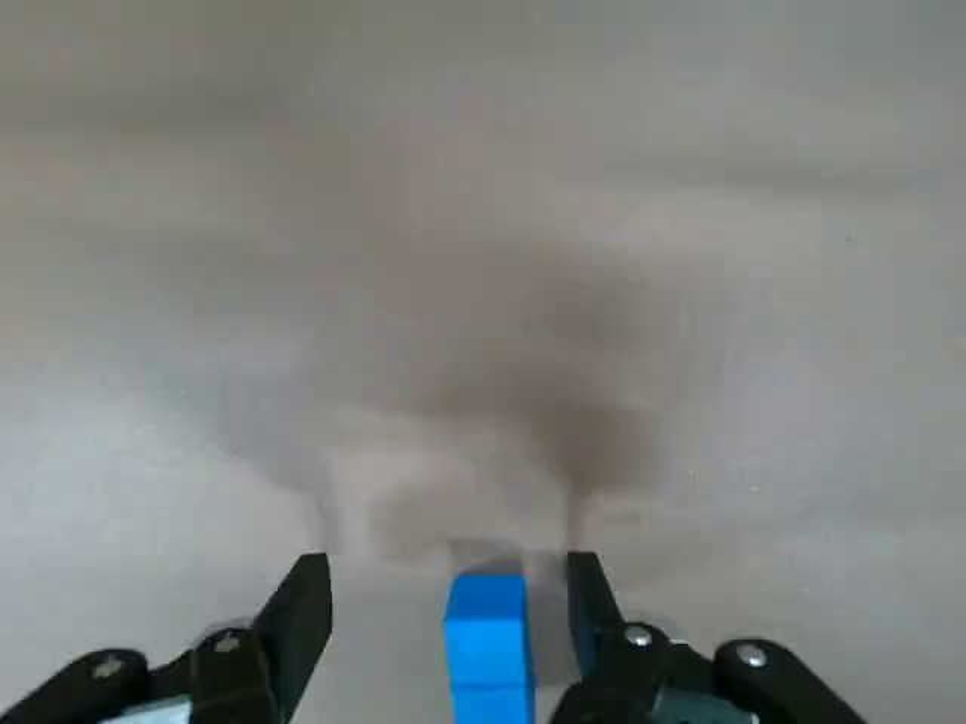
The camera sees the blue cube at column 488, row 625 at a depth of 13.9 cm.
Measured sideways from the fingers, the position of the blue cube at column 488, row 625 is 0.9 cm right.
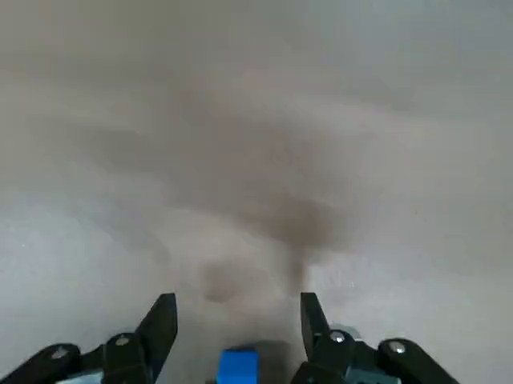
The camera sees the blue cube at column 238, row 366 at a depth of 15.5 cm.
Measured sideways from the fingers, the position of the blue cube at column 238, row 366 is 0.1 cm left.
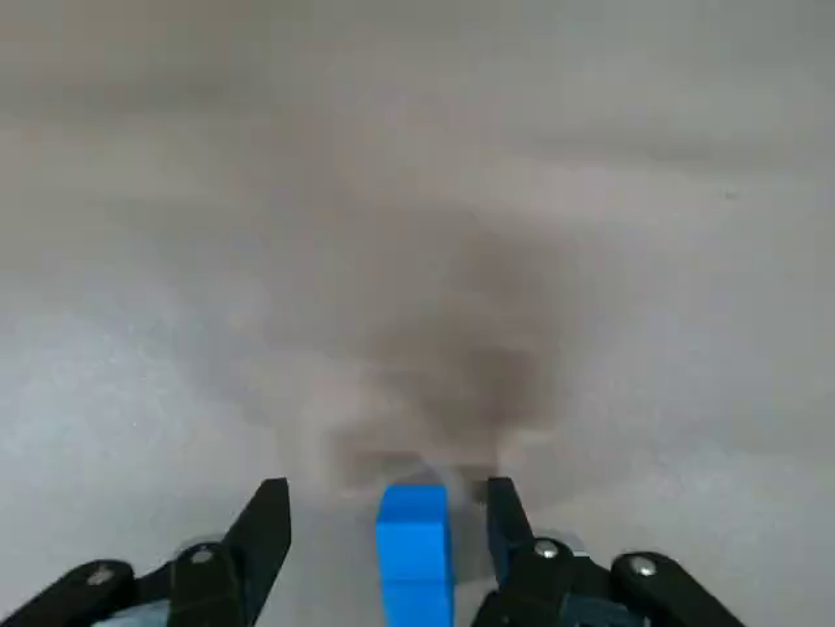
The camera sees the blue cube at column 414, row 541 at a depth of 13.7 cm.
Measured sideways from the fingers, the position of the blue cube at column 414, row 541 is 0.7 cm right.
